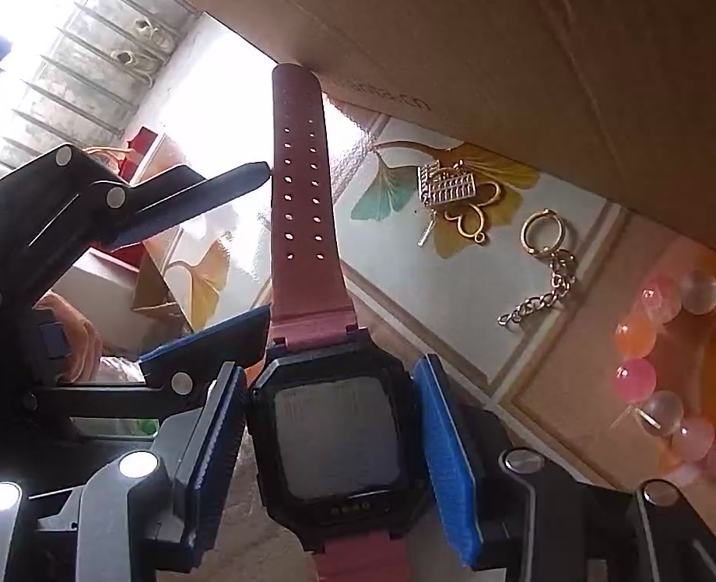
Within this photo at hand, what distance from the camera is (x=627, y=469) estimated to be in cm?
8.6

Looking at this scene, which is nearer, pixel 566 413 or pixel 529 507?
pixel 529 507

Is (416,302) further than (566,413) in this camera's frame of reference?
Yes

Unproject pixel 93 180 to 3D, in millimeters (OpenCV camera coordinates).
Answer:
(-91, -37, 144)

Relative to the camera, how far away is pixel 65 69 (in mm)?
1842

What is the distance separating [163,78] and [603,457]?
2.415 meters

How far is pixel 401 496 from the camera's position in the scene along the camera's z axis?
0.116 meters

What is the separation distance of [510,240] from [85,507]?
0.386 ft

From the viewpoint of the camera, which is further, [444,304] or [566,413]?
[444,304]

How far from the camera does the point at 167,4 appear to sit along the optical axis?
1.956 metres

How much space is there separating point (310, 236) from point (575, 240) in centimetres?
8.3

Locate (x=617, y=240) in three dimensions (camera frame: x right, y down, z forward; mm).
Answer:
(64, -11, 105)

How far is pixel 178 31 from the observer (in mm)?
2063

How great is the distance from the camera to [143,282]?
110.6cm

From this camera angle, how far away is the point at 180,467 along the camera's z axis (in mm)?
88

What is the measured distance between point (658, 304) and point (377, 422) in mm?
76

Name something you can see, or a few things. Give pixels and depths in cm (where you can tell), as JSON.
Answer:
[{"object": "pink-strapped watch", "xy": [328, 435], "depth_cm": 12.2}, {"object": "gold keyring chain", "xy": [562, 278]}, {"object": "gold charm", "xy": [450, 199], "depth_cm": 14.3}]

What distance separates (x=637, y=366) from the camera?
0.092m
